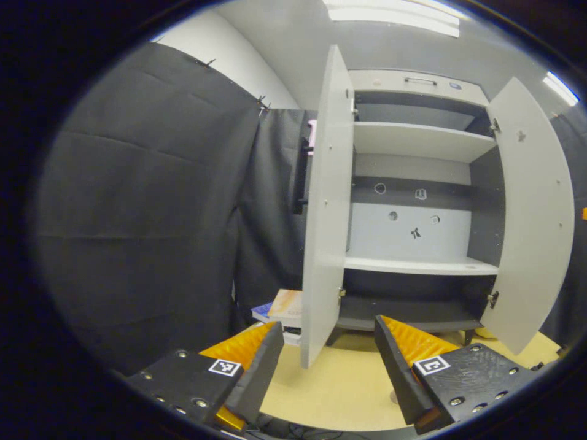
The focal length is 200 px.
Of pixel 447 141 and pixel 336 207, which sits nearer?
pixel 336 207

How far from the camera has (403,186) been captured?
27.07 inches

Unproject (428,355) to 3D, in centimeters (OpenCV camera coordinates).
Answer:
(7.1, 8.7, 6.3)

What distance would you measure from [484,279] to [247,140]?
137.4cm

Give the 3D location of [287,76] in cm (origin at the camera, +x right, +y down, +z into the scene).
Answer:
(-17.5, -202.0, 182.4)

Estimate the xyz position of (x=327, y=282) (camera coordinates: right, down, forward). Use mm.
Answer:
(60, 132, 342)

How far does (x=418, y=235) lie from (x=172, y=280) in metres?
1.077

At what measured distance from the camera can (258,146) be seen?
105.0 centimetres

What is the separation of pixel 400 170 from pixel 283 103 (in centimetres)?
204.6

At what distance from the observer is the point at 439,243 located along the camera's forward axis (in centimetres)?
62.5

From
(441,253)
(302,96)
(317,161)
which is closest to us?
(317,161)

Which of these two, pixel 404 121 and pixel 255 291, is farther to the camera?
pixel 255 291

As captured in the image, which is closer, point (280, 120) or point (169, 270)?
point (169, 270)

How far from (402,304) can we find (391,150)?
66.1 centimetres

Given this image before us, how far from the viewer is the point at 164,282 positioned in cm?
69.4

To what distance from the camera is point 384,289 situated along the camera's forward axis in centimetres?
65.8

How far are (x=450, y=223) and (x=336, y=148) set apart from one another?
639 mm

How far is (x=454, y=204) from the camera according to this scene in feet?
1.959

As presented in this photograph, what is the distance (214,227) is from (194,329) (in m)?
0.627

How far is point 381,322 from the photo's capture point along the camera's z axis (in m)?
0.119

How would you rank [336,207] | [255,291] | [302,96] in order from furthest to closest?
[302,96] → [255,291] → [336,207]

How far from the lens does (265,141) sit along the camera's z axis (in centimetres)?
104.8

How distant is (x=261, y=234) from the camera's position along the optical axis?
39.66 inches
